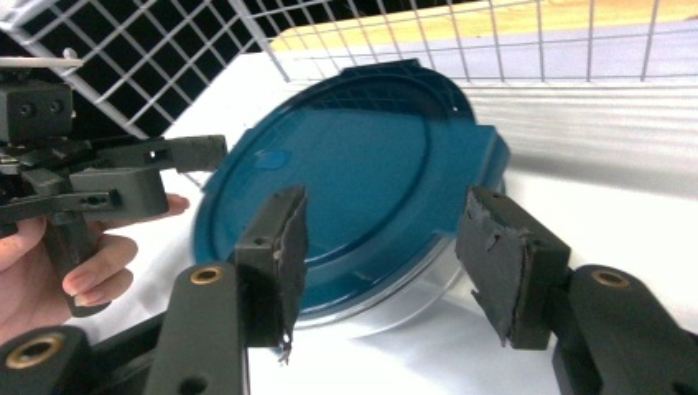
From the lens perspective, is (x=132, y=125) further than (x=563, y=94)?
Yes

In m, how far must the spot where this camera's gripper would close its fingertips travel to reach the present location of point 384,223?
0.03

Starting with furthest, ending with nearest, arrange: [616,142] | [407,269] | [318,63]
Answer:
[318,63], [616,142], [407,269]

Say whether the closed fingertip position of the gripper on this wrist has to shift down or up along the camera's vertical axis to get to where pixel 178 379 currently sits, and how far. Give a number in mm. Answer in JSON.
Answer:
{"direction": "down", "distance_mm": 17}

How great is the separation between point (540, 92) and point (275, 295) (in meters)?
0.23

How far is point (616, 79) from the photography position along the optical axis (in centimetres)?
20.9

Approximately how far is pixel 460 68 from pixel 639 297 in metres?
0.26

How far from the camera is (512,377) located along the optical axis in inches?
6.14

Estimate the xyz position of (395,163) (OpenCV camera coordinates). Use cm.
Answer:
(2.2, -1.6, 16.8)

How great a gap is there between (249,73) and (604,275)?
0.52m

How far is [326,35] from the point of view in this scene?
18.17 inches

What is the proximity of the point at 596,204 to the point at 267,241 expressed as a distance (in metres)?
0.17

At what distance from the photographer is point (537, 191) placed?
0.19m

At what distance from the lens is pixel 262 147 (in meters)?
0.22

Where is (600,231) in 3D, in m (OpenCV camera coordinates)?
(0.116, 0.016, 0.163)

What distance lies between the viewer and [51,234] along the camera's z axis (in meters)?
0.20

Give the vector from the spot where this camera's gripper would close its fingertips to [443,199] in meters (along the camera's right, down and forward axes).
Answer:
(0.027, -0.005, 0.023)

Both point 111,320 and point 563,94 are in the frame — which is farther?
point 111,320

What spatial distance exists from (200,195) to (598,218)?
334mm

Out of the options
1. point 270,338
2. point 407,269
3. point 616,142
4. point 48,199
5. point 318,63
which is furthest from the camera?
point 318,63

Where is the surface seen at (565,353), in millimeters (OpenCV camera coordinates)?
(37, 27, 61)

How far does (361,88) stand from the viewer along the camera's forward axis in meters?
0.21

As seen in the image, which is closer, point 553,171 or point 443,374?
point 443,374

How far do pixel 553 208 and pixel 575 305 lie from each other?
0.14 m

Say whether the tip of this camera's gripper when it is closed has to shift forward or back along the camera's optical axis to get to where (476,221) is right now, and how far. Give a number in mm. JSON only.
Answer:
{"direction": "back", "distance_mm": 23}

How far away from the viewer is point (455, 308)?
0.18 m

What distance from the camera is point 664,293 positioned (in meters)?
0.14
